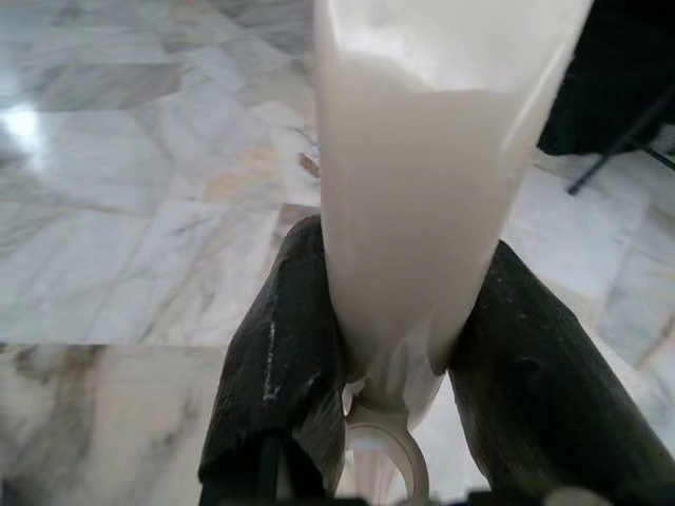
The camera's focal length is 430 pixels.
Operator: Please report the distance between the lens and the spot at (35, 271). A rough figure will do.
Robot: 939 mm
Operator: From the viewpoint of this shot, is the spot at (631, 251) under 460 mm away?
Robot: no
Operator: Give the depth of the cream dustpan handle seen at (423, 180) relative to the camera. A rough figure will do.
Robot: 69 mm
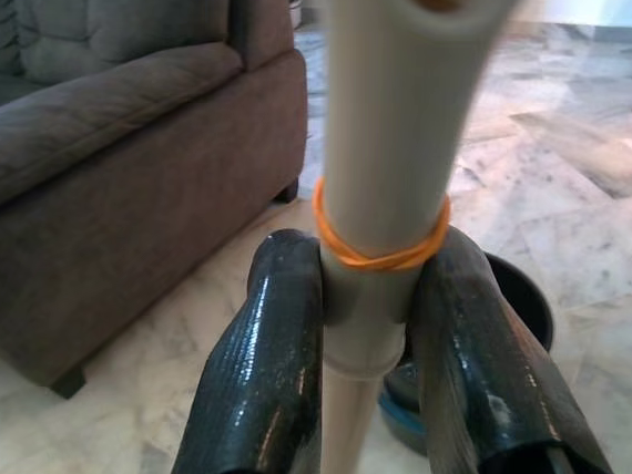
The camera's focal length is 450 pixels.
Operator: Please report the distance between the lens and the cream handle seen at (378, 183). A rough figure will do.
Robot: 67 mm
Operator: From the viewpoint of this shot, is the spot at (405, 244) under 170 mm away?
Robot: yes
Operator: Give the depth of the spot at (520, 237) relative to the camera. A rough figure will do.
Robot: 1181 mm
